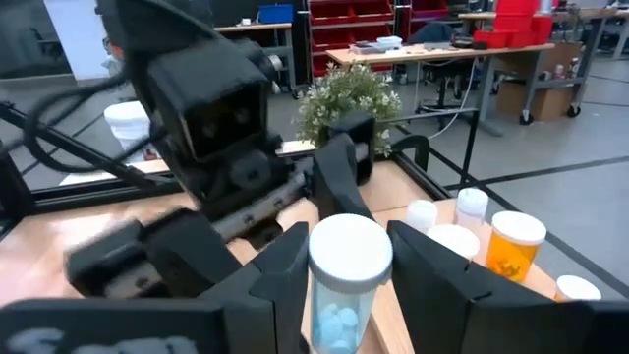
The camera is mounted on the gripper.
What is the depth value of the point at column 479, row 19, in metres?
2.93 metres.

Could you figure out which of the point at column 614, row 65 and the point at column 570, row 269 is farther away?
The point at column 614, row 65.

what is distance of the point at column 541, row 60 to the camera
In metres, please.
2.68 metres.

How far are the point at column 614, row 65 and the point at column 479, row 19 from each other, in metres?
2.93 metres.

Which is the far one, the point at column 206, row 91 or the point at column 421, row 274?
The point at column 206, row 91.

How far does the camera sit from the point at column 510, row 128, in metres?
2.94 metres.

